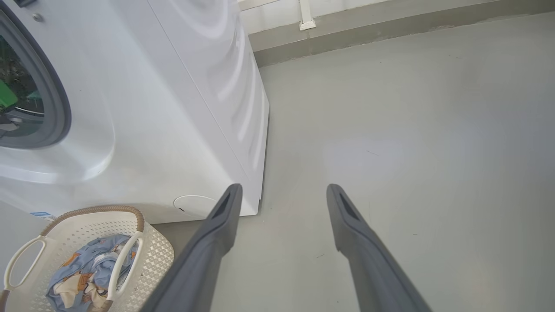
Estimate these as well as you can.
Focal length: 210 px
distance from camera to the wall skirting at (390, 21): 0.780 m
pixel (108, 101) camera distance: 0.242 m
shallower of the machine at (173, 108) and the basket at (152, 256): The machine
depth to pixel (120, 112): 0.254 m
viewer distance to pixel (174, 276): 0.056 m
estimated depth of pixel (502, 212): 0.346 m
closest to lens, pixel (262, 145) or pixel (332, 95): Pixel (262, 145)
